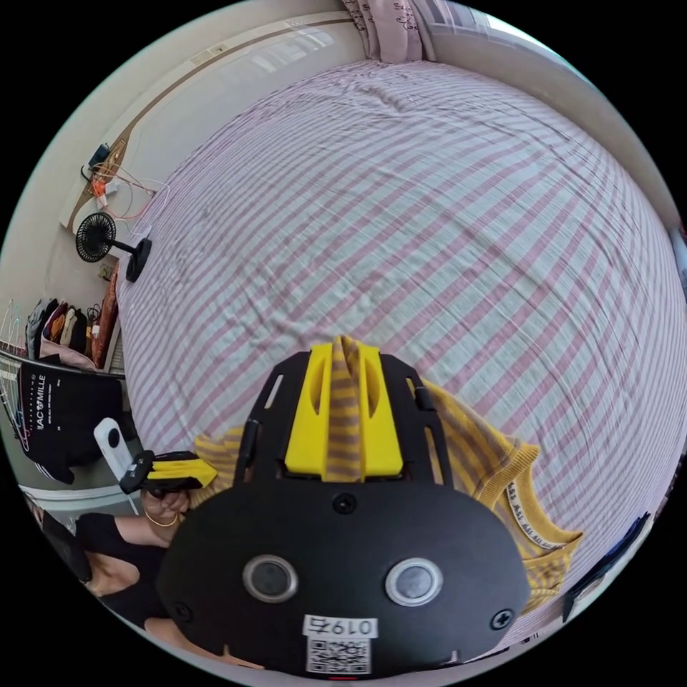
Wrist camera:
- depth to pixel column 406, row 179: 24.4 cm.
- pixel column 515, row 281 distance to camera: 18.6 cm.
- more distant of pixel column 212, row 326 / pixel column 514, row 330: Pixel column 212, row 326.
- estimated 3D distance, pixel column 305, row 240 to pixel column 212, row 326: 21.8 cm.
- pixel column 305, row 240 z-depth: 27.6 cm.
